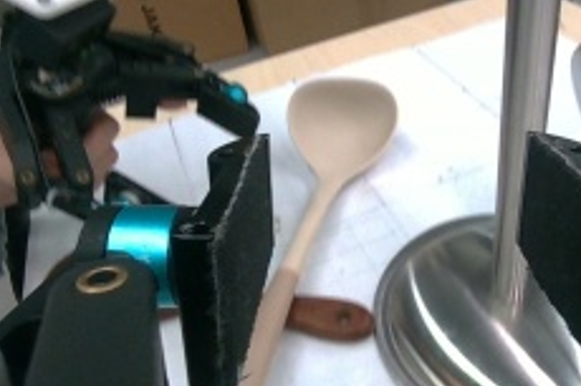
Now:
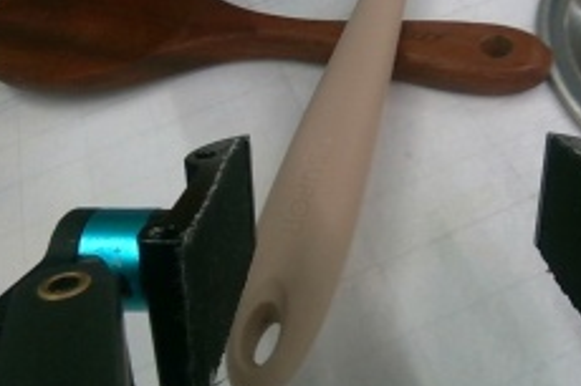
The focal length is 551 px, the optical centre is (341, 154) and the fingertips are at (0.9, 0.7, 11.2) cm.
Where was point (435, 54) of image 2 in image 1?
[310, 317]
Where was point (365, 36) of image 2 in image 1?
[271, 303]
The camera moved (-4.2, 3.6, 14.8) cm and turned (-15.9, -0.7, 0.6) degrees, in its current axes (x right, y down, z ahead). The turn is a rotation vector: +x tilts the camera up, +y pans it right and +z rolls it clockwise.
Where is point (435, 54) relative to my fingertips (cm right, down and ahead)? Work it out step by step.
In image 1: (310, 317)
Lens distortion: small
Without the rotation = (310, 317) rotated by (15.9, 0.7, -0.6) degrees = (319, 160)
Parallax in x = 319 - 435 = -116 px
Pixels from centre = 319 - 341 = -22 px
Depth = (focal length × move right - pixels from centre × move ahead) / parallax = (551 × (-4.2) - (-22) × 14.8) / (-116) = (-2314.2 - (-325.6)) / (-116) = -1988.6 / (-116) = 17.1 cm
Right of the camera = (x - centre x) × depth / focal length = (435 - 341) × 17.1 / 551 = 2.9 cm
Down from the camera = (y - centre y) × depth / focal length = (54 - 154) × 17.1 / 551 = -3.1 cm
Offset = (right, down, depth) - fingertips = (2.9, -3.1, 17.1) - (0.9, 0.7, 11.2) = (2.0, -3.8, 5.9) cm
Would closing now pinch that exact spot? no
